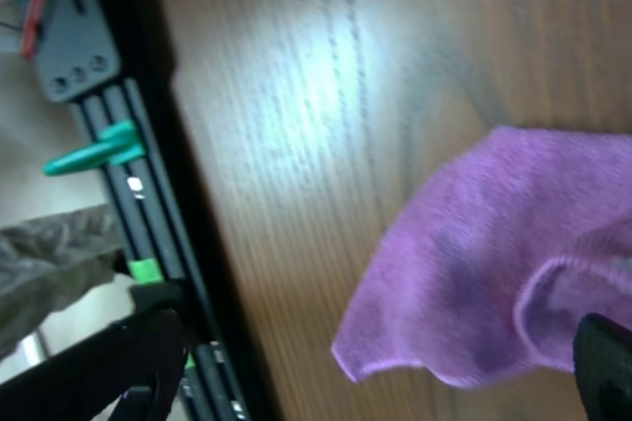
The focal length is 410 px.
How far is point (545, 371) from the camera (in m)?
0.21
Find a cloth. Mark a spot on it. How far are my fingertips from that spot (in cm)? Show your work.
Where the fingertips would meet: pixel (373, 344), depth ≈ 9.5 cm
Cloth: pixel (495, 267), depth ≈ 19.6 cm
Ahead = object depth − fingertip depth = 19.6 − 9.5 = 10.1 cm
Right of the fingertips ≈ 5.9 cm
Down from the fingertips ≈ 0.0 cm
Distance = √(ahead² + right² + down²) = √(10.1² + 5.9² + 0.0²) = 11.7 cm
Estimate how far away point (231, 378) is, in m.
0.26
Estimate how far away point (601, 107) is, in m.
0.17
